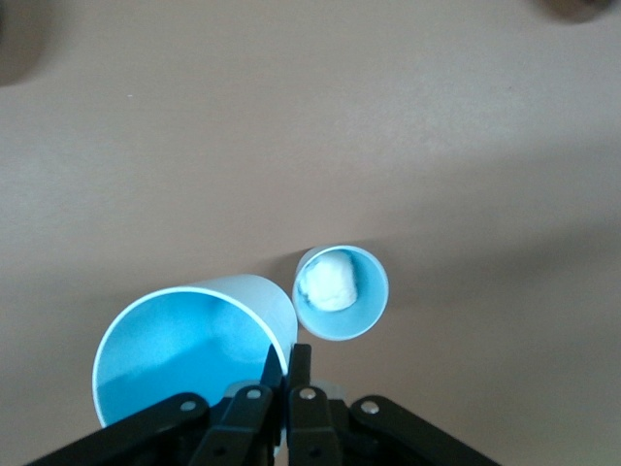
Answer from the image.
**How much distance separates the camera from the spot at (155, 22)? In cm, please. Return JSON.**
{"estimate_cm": 33.3}

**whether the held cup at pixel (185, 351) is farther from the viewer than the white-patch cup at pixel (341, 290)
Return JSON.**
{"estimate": false}

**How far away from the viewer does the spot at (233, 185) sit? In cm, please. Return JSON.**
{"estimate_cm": 35.8}

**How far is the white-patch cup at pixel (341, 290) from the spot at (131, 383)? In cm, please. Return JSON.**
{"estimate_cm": 22.7}

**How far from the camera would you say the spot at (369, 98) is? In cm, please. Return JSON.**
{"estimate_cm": 36.5}

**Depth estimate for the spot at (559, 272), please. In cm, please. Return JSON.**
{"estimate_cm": 41.3}

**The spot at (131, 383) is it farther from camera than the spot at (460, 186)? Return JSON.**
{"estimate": false}

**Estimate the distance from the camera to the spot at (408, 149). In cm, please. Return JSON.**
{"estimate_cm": 37.6}

